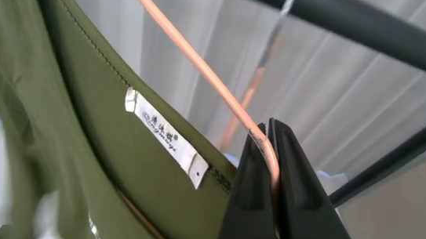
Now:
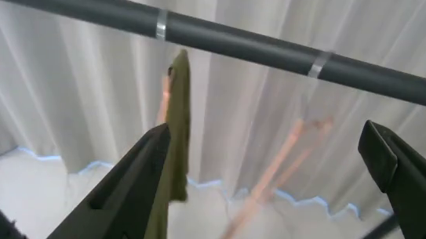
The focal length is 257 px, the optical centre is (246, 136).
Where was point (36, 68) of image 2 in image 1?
out of view
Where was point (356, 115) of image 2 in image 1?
[306, 80]
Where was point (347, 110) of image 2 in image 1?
[298, 74]
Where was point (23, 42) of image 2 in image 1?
out of view
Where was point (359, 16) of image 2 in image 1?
out of view
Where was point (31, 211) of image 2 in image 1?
out of view
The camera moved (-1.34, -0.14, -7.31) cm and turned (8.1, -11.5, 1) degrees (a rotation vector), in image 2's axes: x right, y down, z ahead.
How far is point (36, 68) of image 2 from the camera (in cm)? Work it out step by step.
Same point in image 1: out of view, so can't triangulate
Depth by eye ≈ 90.2 cm
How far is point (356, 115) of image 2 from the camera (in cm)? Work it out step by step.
Same point in image 1: (306, 80)
Lens distortion: small
Without the rotation = (306, 80) rotated by (-8.1, 11.5, -1) degrees = (361, 113)
Parallax in x = 361 - 356 = 5 px, too small to triangulate
Depth by eye ≈ 102.5 cm
